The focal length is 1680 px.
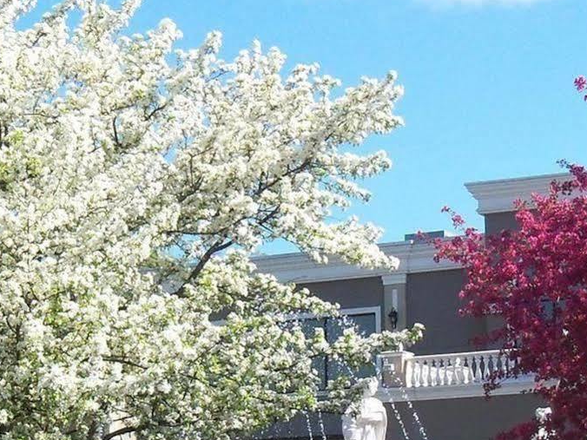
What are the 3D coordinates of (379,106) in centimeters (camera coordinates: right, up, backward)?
(81, 107, -1581)

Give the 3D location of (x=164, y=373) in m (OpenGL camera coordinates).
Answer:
(-1.06, -1.27, -13.87)

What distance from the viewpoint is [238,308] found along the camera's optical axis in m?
15.9

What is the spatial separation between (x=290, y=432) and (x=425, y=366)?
4.85 metres

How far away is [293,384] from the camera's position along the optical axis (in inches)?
603

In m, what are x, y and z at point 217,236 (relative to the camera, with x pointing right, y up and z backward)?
(-0.71, -0.15, -15.64)

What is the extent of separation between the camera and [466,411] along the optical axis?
31.0 m

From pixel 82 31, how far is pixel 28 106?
1.15 metres

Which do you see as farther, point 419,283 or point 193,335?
point 419,283

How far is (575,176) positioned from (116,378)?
4.48 metres

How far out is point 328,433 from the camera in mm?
36388

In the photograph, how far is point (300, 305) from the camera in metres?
16.2

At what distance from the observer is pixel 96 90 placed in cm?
1526

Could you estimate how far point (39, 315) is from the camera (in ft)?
42.9

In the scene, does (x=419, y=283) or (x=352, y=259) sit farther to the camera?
(x=419, y=283)

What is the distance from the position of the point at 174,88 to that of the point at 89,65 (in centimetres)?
94

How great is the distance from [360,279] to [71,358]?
22744 millimetres

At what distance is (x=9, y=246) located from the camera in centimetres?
1313

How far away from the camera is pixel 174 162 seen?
15486 millimetres

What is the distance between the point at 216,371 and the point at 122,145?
2390mm

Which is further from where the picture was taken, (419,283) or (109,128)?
(419,283)
